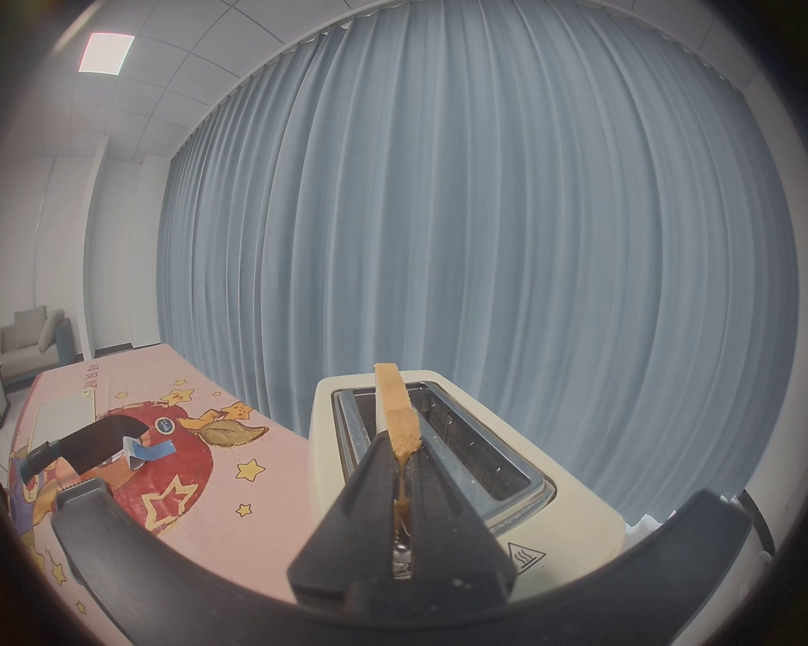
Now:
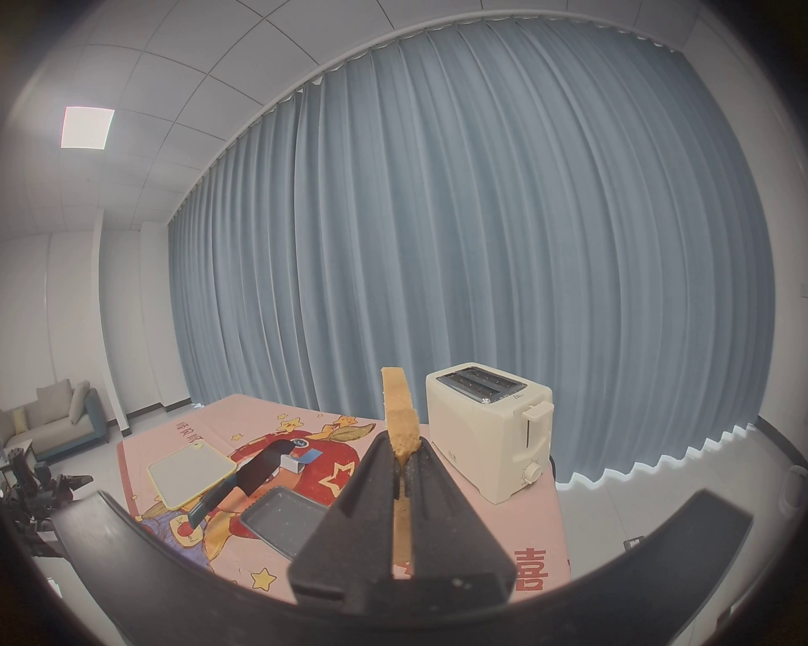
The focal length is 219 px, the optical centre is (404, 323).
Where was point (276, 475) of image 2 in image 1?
[114, 460]
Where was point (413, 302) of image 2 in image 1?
[389, 269]
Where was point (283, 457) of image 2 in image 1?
[126, 440]
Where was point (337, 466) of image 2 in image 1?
[176, 481]
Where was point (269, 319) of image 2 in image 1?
[233, 268]
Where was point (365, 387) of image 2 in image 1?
[317, 367]
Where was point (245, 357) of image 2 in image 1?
[208, 308]
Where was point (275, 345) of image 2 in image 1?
[234, 298]
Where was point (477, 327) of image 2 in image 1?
[467, 319]
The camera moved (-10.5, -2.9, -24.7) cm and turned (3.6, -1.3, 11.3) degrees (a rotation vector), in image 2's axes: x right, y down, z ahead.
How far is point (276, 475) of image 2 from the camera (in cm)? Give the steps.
In image 1: (114, 460)
Lens distortion: too large to triangulate
Depth by eye ≈ 35.5 cm
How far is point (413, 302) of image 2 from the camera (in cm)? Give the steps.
In image 1: (389, 269)
Lens distortion: small
With the camera's turn undone = (389, 269) rotated by (-3.6, 1.3, -11.3) degrees = (385, 287)
Disparity in x = 385 − 413 = -28 px
Pixels from centre = 385 − 404 = -19 px
Depth = (focal length × move right − pixels from centre × move ahead) ÷ disparity = (219 × (-10.5) − (-19) × (-24.7)) ÷ (-28) = (-2299.5 − 469.3) ÷ (-28) = -2768.8 ÷ (-28) = 98.9 cm
